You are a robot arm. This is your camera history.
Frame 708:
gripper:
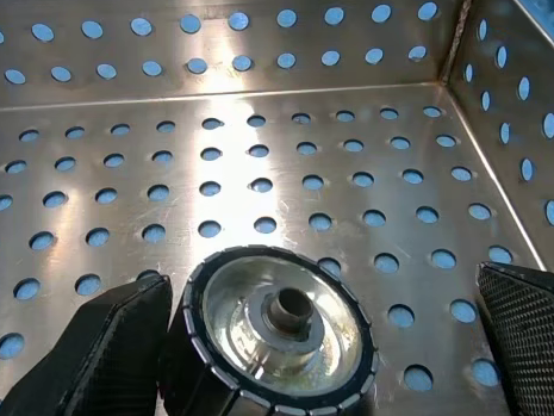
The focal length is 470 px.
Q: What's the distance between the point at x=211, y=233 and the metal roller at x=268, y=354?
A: Approximately 2 inches
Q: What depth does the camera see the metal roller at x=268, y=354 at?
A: Approximately 3 inches
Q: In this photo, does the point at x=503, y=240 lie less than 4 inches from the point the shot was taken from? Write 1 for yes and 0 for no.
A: 0
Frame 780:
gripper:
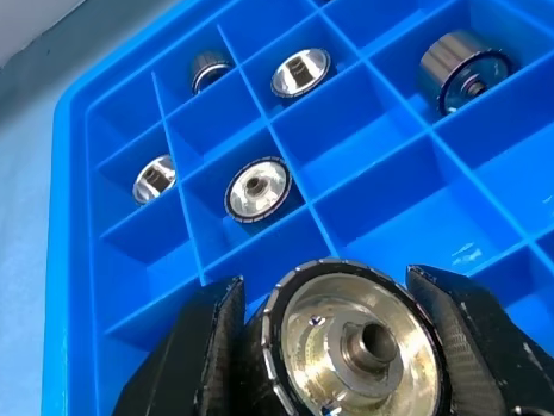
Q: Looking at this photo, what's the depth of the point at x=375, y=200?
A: Approximately 7 inches
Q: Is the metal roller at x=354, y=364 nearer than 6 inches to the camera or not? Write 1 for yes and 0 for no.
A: 1
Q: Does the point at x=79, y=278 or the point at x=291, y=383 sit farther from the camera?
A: The point at x=79, y=278
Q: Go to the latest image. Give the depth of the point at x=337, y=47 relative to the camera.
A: Approximately 9 inches
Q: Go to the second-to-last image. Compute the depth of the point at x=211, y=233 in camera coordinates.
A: Approximately 5 inches
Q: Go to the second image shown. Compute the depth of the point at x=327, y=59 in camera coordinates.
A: Approximately 9 inches
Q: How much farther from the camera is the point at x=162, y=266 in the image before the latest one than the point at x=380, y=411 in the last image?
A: 2 inches
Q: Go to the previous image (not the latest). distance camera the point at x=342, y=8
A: Approximately 6 inches
